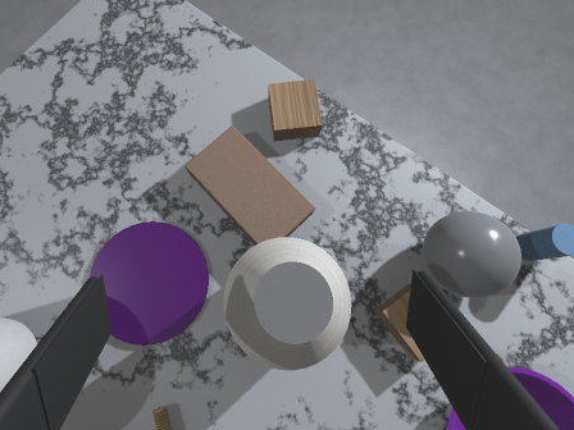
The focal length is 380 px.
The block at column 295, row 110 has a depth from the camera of 0.287 m.
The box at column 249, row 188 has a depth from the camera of 0.271 m.
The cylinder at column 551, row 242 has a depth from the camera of 0.261 m.
